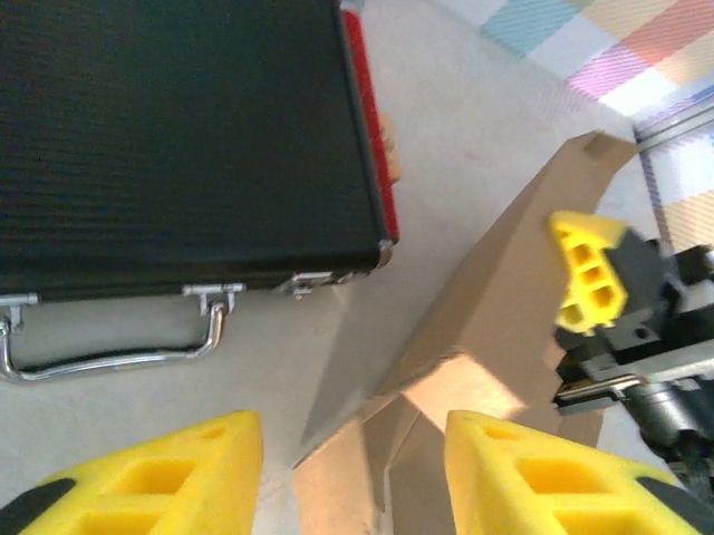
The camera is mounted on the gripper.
Estimate the camera's range to the metal handle @ 213,328.
[a] 16.4 cm
[b] 24.2 cm
-> b
By how much does the camera's distance to the spot at 577,139 exceed its distance to the spot at 39,253?
[a] 12.8 cm
[b] 22.2 cm
-> a
How far off is the metal handle @ 213,328 from the spot at 655,382?
[a] 22.6 cm
[b] 12.6 cm
-> a
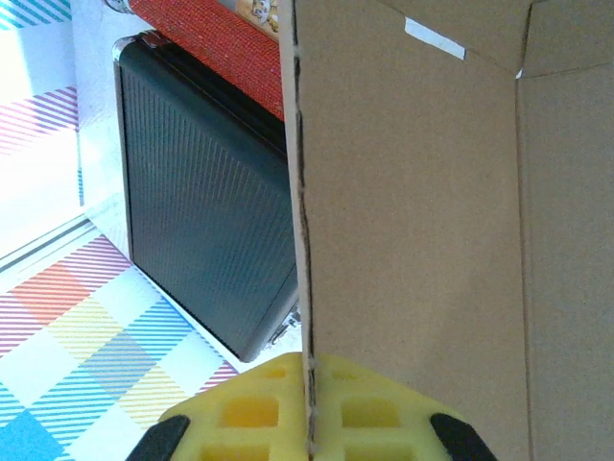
Estimate the camera's range to the cardboard @ 413,239.
[a] 9.2 cm
[b] 15.5 cm
-> b
By how much does the camera's distance to the spot at 59,314 exceed its distance to the spot at 180,212?
[a] 32.2 cm
[b] 49.6 cm
-> a
How far off is the cardboard @ 413,239 from the spot at 235,406?
[a] 2.6 cm
[b] 5.3 cm
[c] 10.7 cm
[d] 21.7 cm
-> c
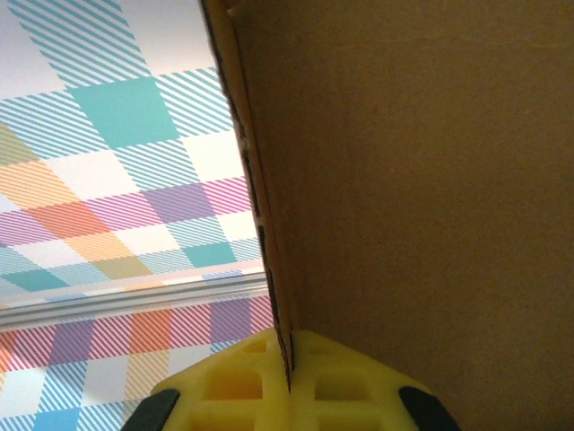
Estimate the camera's range to the box wall @ 421,180.
[a] 13.8 cm
[b] 28.5 cm
-> a
How far off is the spot at 480,32 from the box wall @ 421,180?
[a] 2.8 cm
[b] 10.9 cm
[c] 5.5 cm
[d] 1.4 cm
-> c
